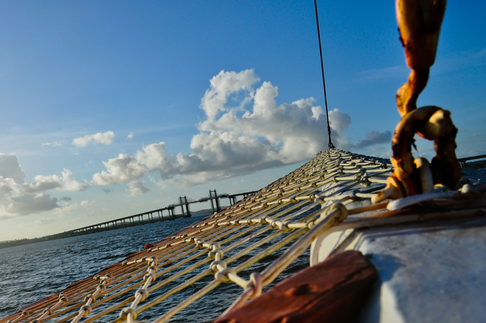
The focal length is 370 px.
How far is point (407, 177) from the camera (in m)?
0.635
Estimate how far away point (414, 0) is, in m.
0.511
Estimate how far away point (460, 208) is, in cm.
59.5
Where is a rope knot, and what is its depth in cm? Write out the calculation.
Pixel: (255, 284)
Endpoints: (255, 272), (255, 297)
Span in pixels = 297 - 272 = 25 px
Actual span ≈ 3.8 cm
Distance from the camera = focal length × actual span / span in pixels = 370 × 3.8 / 25 = 56.2 cm
